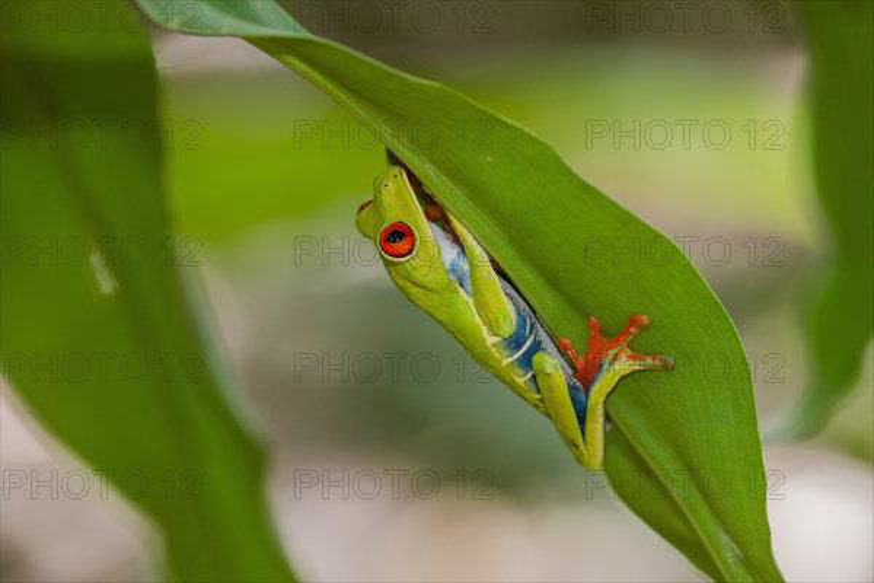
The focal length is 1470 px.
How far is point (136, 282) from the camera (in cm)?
21.2
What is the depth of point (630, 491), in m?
0.204
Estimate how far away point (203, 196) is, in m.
0.303
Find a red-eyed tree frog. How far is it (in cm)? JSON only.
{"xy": [498, 314], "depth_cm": 23.1}
